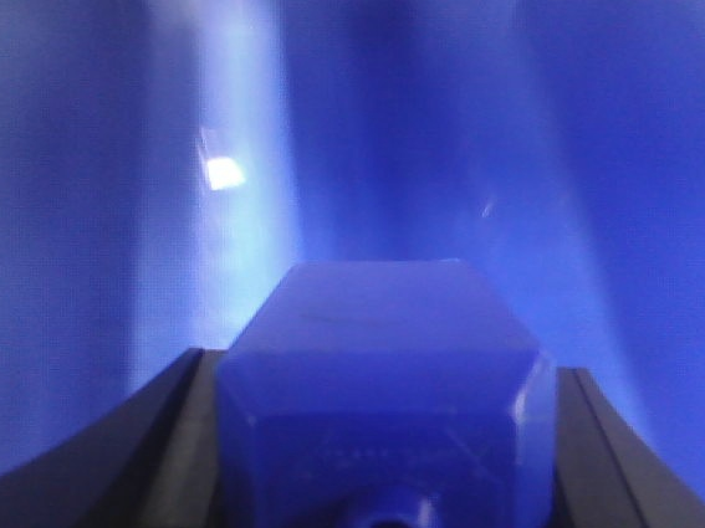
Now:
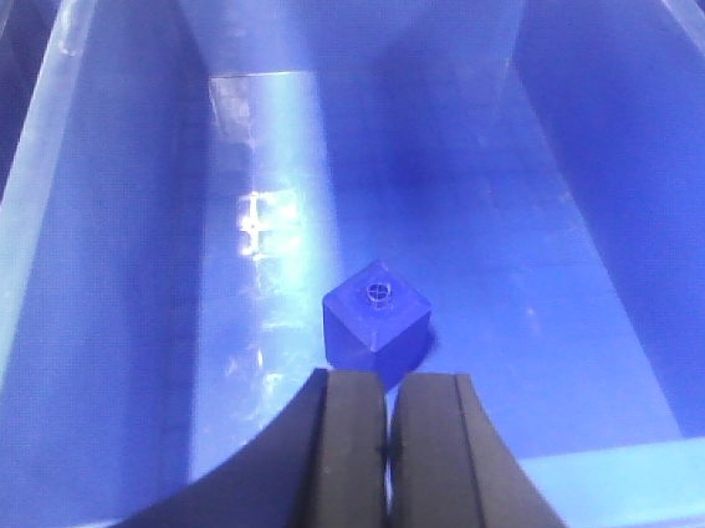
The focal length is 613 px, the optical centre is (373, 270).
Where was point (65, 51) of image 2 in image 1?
out of view
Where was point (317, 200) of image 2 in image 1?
[275, 187]
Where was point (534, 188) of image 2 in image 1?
[539, 181]
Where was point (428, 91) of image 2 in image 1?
[420, 30]
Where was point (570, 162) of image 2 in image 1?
[587, 154]
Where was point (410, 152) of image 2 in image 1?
[394, 121]
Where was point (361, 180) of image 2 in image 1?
[330, 160]
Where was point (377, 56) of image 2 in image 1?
out of view
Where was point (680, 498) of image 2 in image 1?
out of view
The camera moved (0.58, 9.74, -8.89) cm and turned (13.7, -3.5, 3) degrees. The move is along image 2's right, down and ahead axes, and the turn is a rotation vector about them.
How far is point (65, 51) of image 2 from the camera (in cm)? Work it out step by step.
In image 1: out of view, so can't triangulate
Depth by eye ≈ 30.9 cm
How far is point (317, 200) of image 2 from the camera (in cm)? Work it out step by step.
In image 1: (275, 187)
Lens distortion: small
Corrected for the turn = (275, 187) rotated by (-13.7, 3.5, -3) degrees = (313, 339)
Parallax in y = 339 − 200 = 139 px
Pixels from centre = 339 − 270 = 69 px
Depth = (focal length × move down − pixels from centre × move ahead) / parallax = (613 × 9.74 − 69 × (-8.89)) / 139 = (5970.62 − (-613.41)) / 139 = 6584.03 / 139 = 47.4 cm
